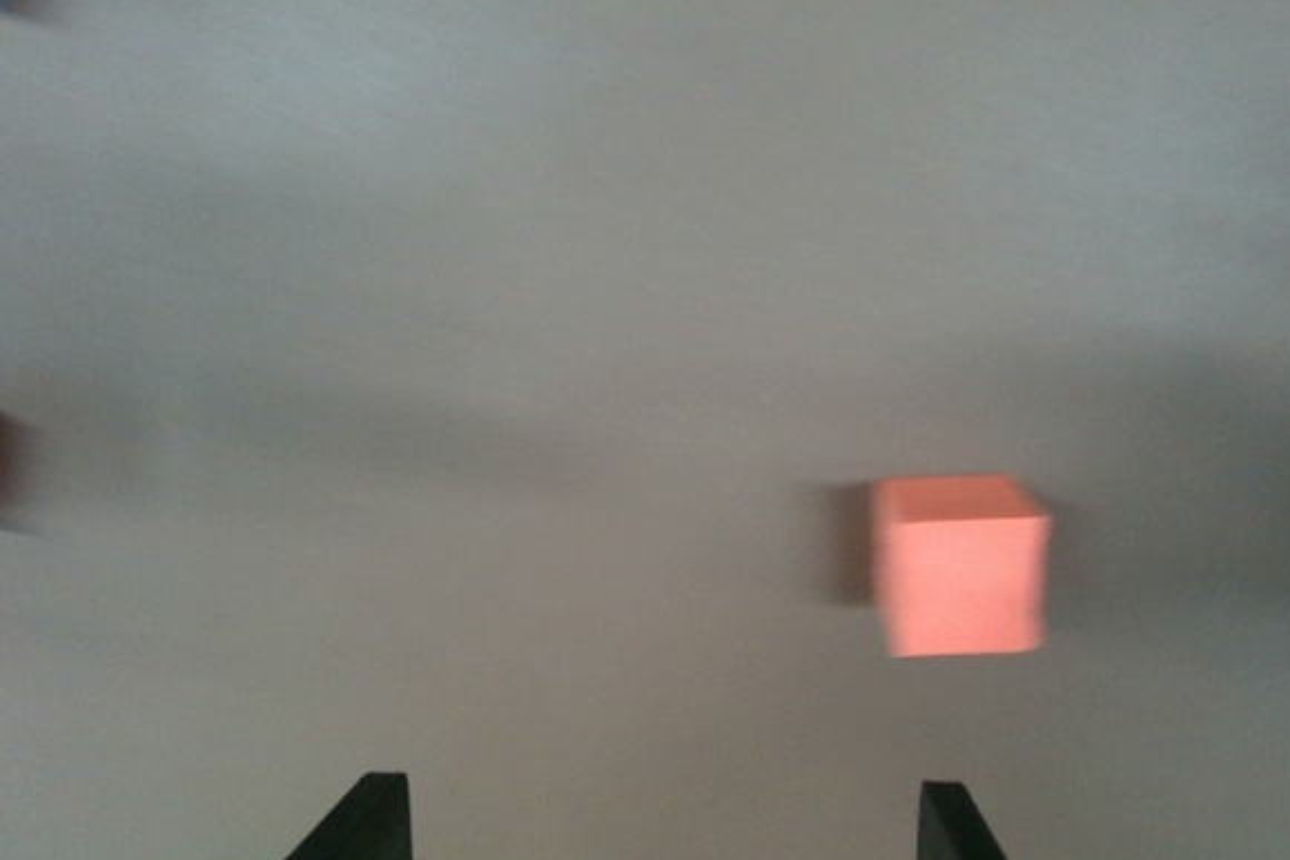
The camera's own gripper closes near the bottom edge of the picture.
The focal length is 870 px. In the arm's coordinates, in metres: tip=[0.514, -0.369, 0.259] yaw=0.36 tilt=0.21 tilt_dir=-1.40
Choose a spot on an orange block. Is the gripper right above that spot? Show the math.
Orange block: at (959, 542)
Going straight down, the gripper lands at: (718, 472)
Error right in the picture ≈ 0.104 m
Error up in the picture ≈ -0.019 m
Picture right, in the arm's axes = (cos(yaw), sin(yaw)) = (cos(0.36), sin(0.36)) = (0.936, 0.352)
Picture up, in the arm's axes = (-sin(yaw), cos(yaw)) = (-0.352, 0.936)
Move = error right × picture right + error up × picture up = 0.104 × (0.936, 0.352) + (-0.019) × (-0.352, 0.936) = (0.104, 0.019) m
New position = tip + move = (0.514, -0.369) + (0.104, 0.019) = (0.618, -0.350) m
Distance to move = √(0.104² + 0.019²) = 0.106 m
Lined up (within 0.02 m)? 0.106 ≥ 0.02, so no
